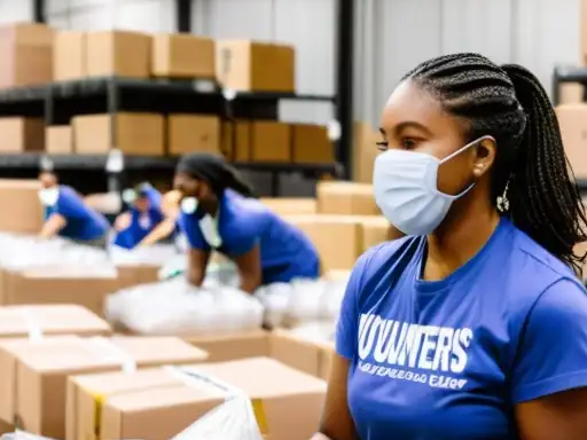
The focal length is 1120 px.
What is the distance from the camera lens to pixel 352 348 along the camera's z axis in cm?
174

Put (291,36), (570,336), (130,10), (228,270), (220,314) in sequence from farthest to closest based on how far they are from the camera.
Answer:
(130,10), (291,36), (228,270), (220,314), (570,336)

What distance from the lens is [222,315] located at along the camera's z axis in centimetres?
413

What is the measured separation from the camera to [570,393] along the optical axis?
1464 millimetres

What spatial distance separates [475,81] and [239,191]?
3300mm

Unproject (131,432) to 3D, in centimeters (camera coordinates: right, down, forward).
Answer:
(-36, 47, 248)

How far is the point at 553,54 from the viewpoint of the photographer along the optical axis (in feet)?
28.7

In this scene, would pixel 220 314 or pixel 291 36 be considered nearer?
pixel 220 314

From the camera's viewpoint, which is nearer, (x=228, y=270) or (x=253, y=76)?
(x=228, y=270)

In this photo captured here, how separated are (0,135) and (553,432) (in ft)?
30.1

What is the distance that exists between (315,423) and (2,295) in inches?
101

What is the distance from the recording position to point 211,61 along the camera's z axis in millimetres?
8551

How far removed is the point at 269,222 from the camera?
4.67 meters

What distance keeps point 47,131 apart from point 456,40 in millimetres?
3519

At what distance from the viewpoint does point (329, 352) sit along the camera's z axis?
3467 mm

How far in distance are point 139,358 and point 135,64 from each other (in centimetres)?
550

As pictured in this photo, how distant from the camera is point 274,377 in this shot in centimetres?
285

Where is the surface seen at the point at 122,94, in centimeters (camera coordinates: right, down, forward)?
(-138, -101, 920)

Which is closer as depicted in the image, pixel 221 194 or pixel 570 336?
pixel 570 336

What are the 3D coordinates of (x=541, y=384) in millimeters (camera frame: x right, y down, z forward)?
(327, 216, 1459)

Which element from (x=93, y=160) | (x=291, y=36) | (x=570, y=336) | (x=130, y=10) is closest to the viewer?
(x=570, y=336)

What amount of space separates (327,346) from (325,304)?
868mm

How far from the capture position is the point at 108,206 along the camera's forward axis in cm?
847
